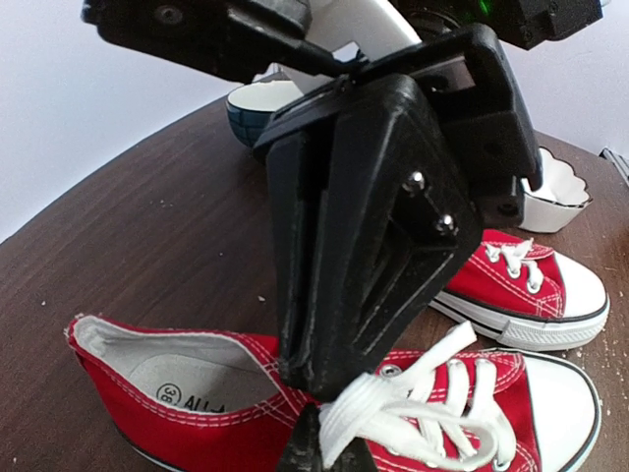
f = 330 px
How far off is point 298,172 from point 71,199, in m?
0.333

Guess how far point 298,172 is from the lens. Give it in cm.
9.8

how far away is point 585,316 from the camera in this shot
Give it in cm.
15.8

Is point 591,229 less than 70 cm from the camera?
Yes

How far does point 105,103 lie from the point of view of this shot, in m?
0.334

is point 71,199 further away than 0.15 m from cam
Yes

